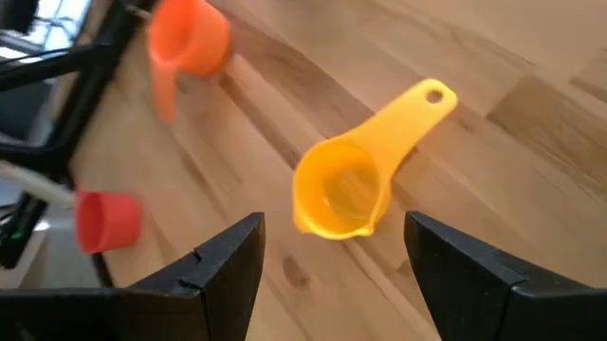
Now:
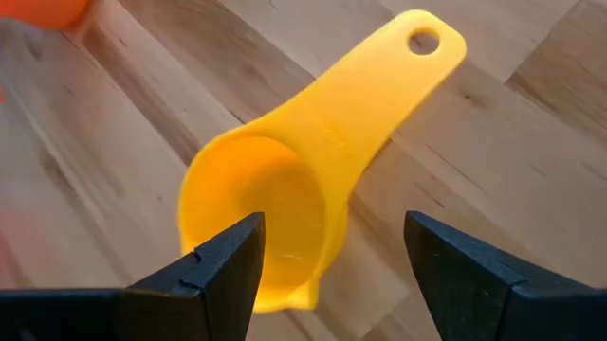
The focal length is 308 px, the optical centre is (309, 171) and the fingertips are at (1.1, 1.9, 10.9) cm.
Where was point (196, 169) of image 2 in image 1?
[305, 162]
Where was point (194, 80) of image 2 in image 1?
[296, 112]
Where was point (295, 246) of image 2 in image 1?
[359, 212]
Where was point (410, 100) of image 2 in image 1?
[424, 128]
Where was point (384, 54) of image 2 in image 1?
[412, 103]
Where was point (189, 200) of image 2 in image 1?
[300, 181]
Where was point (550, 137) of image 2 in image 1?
[511, 151]
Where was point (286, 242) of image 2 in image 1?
[353, 207]
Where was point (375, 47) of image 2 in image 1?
[407, 99]
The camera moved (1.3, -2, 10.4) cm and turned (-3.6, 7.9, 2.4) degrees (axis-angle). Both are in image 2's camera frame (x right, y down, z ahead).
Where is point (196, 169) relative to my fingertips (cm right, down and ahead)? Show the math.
Same point in image 1: (305, 162)
Lens distortion: small
With the camera's turn undone = (305, 162) rotated by (3.6, -7.9, -2.4) degrees = (261, 143)
Disparity in x = 261 - 196 = 65 px
Pixels from centre = 261 - 309 = -48 px
Depth = (focal length · move right - pixels from centre · move ahead) / disparity = (308 · 1.3 - (-48) · 10.4) / 65 = (400.4 - (-499.2)) / 65 = 899.6 / 65 = 13.8 cm
Right of the camera = (x - centre x) · depth / focal length = (196 - 309) · 13.8 / 308 = -5.1 cm
Down from the camera = (y - centre y) · depth / focal length = (169 - 171) · 13.8 / 308 = -0.1 cm
From the fingertips = (right, down, depth) - fingertips = (-5.1, -0.1, 13.8) - (1.1, 1.9, 10.9) = (-6.2, -2.0, 2.9) cm
Would closing now pinch that exact spot? no
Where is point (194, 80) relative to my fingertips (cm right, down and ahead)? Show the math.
Same point in image 1: (296, 112)
Lens distortion: small
With the camera's turn undone = (296, 112) rotated by (3.6, -7.9, -2.4) degrees = (249, 92)
Disparity in x = 249 - 194 = 55 px
Pixels from centre = 249 - 309 = -60 px
Depth = (focal length · move right - pixels from centre · move ahead) / disparity = (308 · 1.3 - (-60) · 10.4) / 55 = (400.4 - (-624)) / 55 = 1024.4 / 55 = 18.6 cm
Right of the camera = (x - centre x) · depth / focal length = (194 - 309) · 18.6 / 308 = -6.9 cm
Down from the camera = (y - centre y) · depth / focal length = (80 - 171) · 18.6 / 308 = -5.5 cm
From the fingertips = (right, down, depth) - fingertips = (-6.9, -5.5, 18.6) - (1.1, 1.9, 10.9) = (-8.0, -7.4, 7.7) cm
Would closing now pinch that exact spot? no
